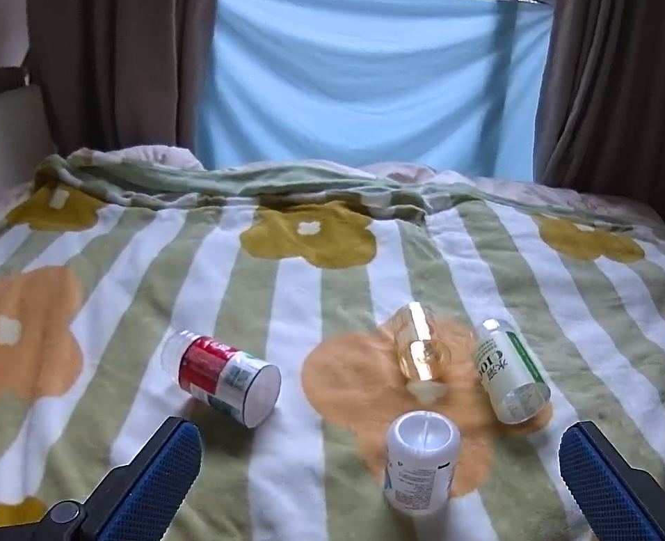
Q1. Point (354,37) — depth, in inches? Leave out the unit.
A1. 45.9

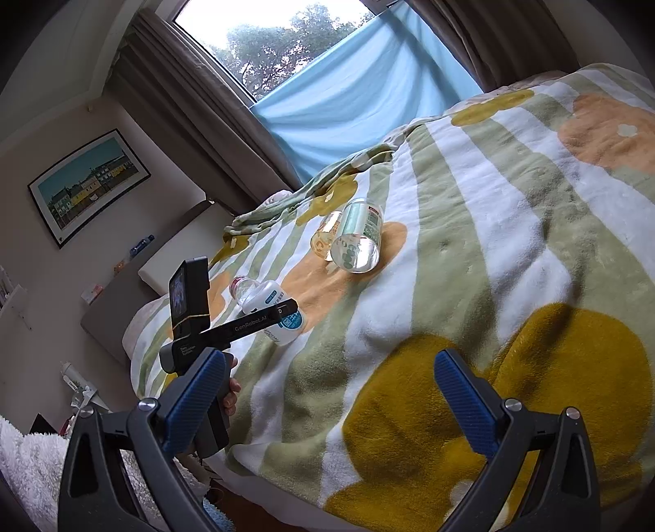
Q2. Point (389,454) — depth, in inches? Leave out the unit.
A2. 5.7

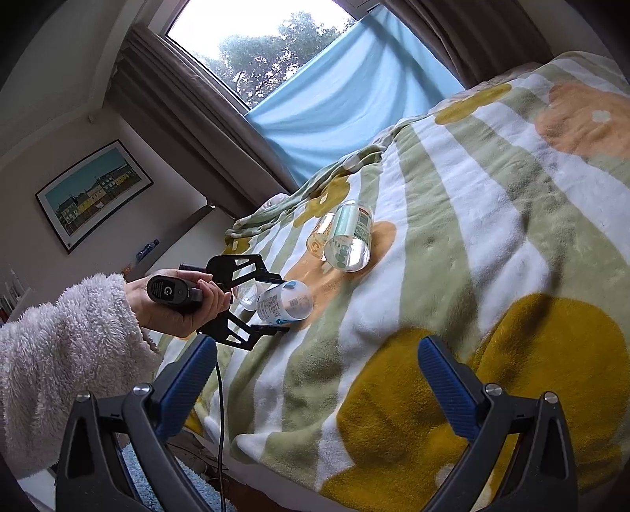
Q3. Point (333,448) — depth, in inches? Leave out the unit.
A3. 6.5

